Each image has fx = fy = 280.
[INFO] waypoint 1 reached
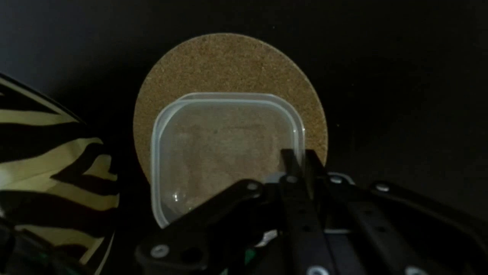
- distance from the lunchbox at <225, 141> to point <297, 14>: 116 mm
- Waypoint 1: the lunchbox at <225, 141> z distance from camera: 187 mm
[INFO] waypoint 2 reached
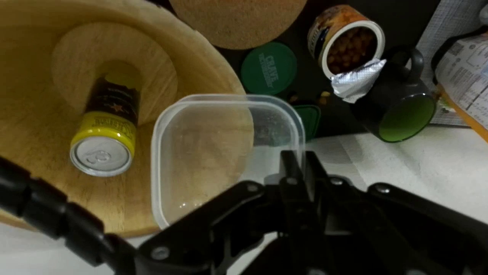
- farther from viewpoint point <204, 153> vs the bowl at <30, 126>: the bowl at <30, 126>
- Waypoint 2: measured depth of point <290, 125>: 182 mm
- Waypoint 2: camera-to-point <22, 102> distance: 331 mm
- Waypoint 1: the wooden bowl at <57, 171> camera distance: 173 mm
